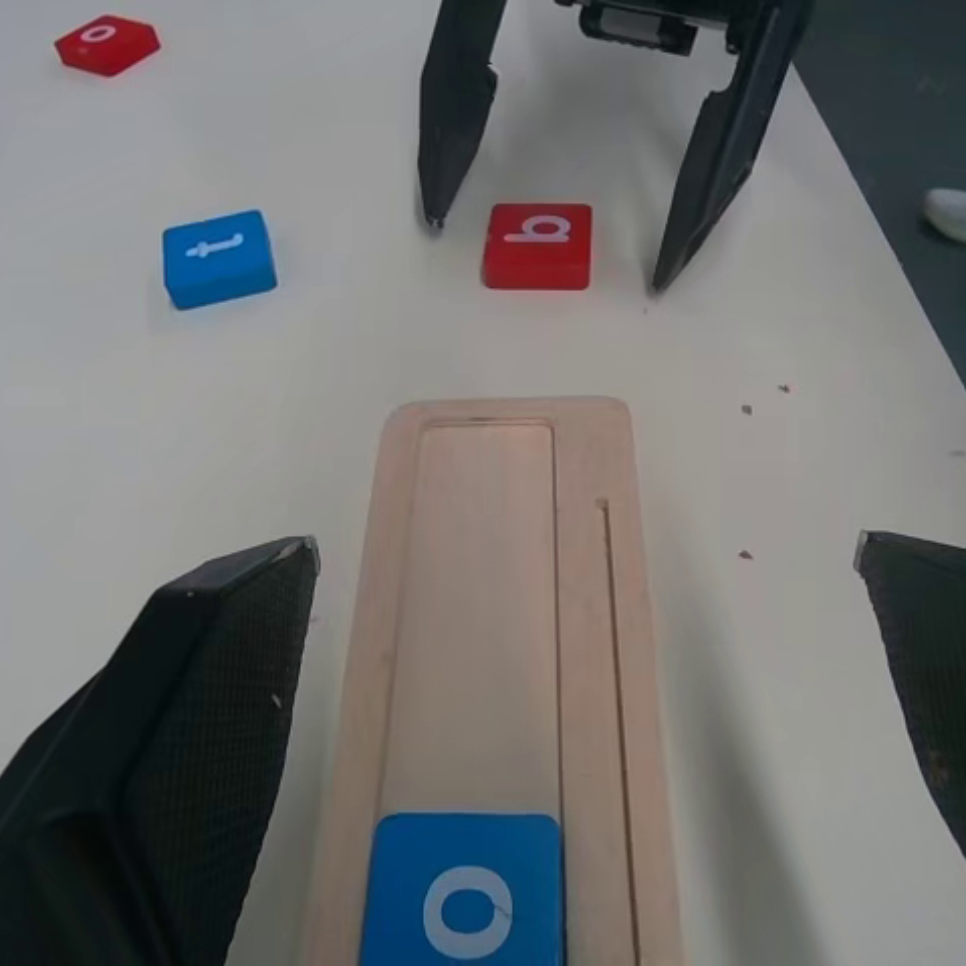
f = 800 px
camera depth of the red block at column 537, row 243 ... 23.1 cm.
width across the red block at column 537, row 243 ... 3.0 cm.
